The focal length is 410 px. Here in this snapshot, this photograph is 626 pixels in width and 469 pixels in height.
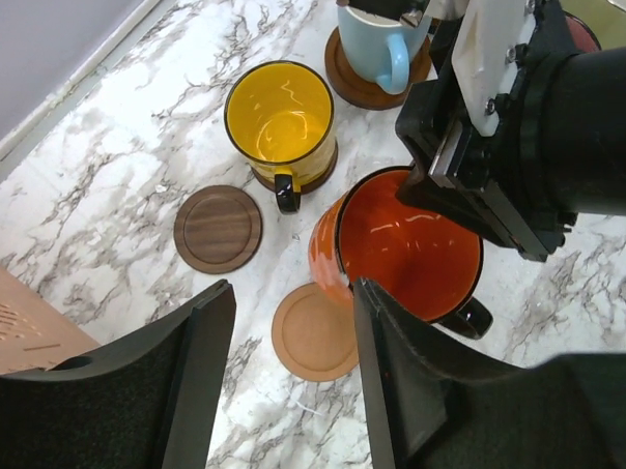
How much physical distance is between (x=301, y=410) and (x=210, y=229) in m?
0.192

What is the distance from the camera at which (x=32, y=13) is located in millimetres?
396

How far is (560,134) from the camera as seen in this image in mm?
129

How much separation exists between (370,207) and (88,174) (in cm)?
32.8

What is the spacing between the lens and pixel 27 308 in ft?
1.233

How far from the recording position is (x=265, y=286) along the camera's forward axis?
393mm

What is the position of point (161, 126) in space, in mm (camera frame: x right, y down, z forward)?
(-163, -115, 434)

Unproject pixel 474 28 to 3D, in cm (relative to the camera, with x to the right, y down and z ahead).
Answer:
(4.7, -6.0, 11.7)

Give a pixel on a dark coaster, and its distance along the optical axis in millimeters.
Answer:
(218, 229), 401 millimeters

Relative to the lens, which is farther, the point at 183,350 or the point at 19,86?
the point at 19,86

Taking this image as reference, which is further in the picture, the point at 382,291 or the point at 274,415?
the point at 274,415

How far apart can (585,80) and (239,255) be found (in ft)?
1.044

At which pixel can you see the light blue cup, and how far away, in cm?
[376, 41], 32.8 cm

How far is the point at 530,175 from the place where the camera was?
13.9 centimetres

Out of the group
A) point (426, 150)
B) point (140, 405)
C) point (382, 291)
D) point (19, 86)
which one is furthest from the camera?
point (19, 86)

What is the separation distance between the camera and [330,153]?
0.364 m

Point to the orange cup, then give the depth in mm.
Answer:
(406, 243), 288 mm

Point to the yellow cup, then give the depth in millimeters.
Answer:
(282, 113), 399 millimeters

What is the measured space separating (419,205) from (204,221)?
0.779 ft

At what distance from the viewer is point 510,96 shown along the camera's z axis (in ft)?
0.432

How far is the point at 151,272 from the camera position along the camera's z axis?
406 mm
